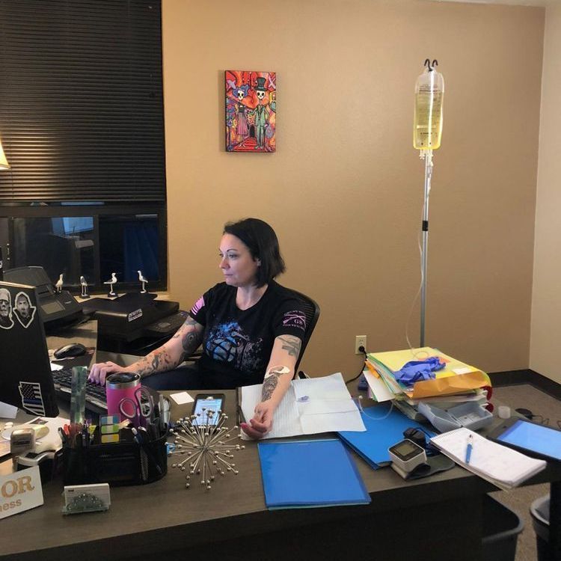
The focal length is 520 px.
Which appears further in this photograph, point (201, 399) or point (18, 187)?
point (18, 187)

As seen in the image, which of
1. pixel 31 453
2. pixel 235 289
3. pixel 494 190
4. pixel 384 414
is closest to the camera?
pixel 31 453

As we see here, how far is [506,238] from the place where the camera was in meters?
3.49

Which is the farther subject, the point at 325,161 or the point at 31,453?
the point at 325,161

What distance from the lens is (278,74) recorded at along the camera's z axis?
9.98 ft

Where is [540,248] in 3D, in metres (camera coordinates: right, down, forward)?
(1.74, -0.21, 3.49)

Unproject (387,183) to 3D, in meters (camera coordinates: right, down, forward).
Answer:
(0.67, -0.61, 3.28)

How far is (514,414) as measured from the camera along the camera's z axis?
145 cm

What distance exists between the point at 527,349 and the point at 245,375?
253cm

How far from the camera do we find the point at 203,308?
6.69 ft

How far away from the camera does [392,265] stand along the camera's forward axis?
3.34 metres

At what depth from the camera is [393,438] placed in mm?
1291

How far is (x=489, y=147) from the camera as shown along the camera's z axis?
3371 millimetres

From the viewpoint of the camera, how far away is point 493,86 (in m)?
3.33

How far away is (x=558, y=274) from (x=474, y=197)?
723 mm

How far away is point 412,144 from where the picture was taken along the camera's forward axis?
3.29m

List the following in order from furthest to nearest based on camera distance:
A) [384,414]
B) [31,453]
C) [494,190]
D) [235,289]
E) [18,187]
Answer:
[494,190] → [18,187] → [235,289] → [384,414] → [31,453]

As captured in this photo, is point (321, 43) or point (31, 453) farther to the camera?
point (321, 43)

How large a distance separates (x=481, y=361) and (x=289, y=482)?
9.29ft

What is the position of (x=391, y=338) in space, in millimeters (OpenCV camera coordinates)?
(726, 379, 3406)

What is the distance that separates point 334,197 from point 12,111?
1879 mm

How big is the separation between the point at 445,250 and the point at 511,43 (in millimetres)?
1375

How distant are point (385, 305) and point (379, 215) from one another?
58 centimetres
